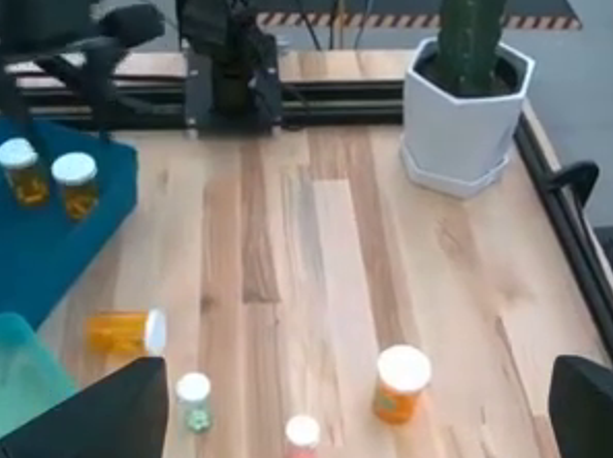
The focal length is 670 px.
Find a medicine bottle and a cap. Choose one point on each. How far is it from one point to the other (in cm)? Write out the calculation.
Medicine bottle: pixel (17, 155), depth: about 73.9 cm
Cap: pixel (401, 362), depth: about 57.7 cm
Gap in the image plane: about 44.7 cm
Depth gap = 73.9 - 57.7 = 16.2 cm
Distance = sqrt(gap in the image plane^2 + depth gap^2) = sqrt(44.7^2 + 16.2^2) = 47.5 cm
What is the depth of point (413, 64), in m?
0.757
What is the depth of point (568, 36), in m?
2.869
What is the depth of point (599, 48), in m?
2.800
